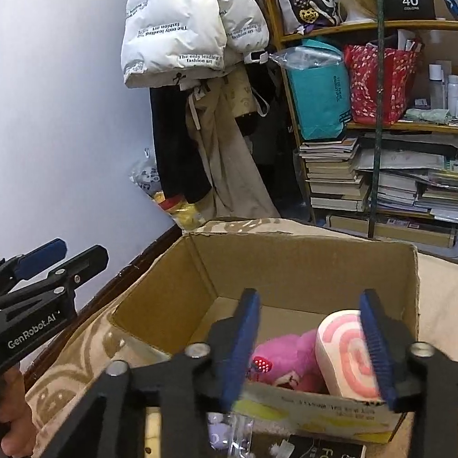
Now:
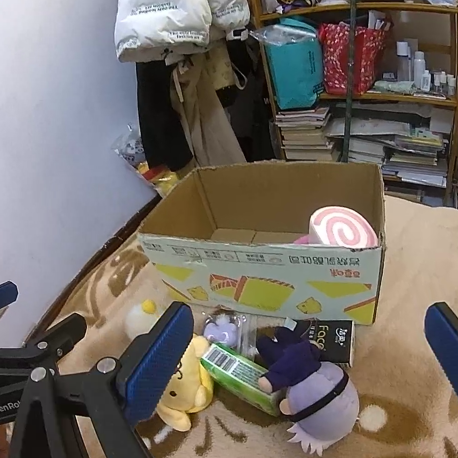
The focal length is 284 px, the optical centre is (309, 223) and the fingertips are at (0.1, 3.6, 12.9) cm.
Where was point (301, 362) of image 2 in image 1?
out of view
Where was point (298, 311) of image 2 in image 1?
[300, 428]
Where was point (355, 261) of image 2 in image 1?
[368, 411]
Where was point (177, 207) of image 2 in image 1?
[163, 280]
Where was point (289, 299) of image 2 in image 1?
[287, 419]
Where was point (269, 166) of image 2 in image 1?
[275, 239]
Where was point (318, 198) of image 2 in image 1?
[336, 279]
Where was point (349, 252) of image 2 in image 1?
[359, 405]
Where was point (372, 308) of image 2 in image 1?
[388, 435]
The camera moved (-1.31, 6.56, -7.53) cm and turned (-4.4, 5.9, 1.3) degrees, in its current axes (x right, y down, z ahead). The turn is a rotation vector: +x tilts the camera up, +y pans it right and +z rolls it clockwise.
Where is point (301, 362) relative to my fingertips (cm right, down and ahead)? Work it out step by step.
Same point in image 1: out of view, so can't triangulate
Depth ≈ 19.8 cm
Right of the camera ≈ -0.7 cm
Down from the camera ≈ 10.6 cm
Offset = (right, down, depth) - fingertips = (-0.7, 10.6, 19.8) - (0.1, 3.6, 12.9) = (-0.8, 7.0, 6.9) cm
Between the fingers? no
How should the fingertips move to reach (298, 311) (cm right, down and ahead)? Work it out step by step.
Same point in image 1: (300, 428)
Lens distortion: too large to triangulate
Depth ≈ 27.8 cm
Right of the camera ≈ -1.1 cm
Down from the camera ≈ 8.9 cm
Offset = (right, down, depth) - fingertips = (-1.1, 8.9, 27.8) - (0.1, 3.6, 12.9) = (-1.2, 5.3, 14.9) cm
Between the fingers? no
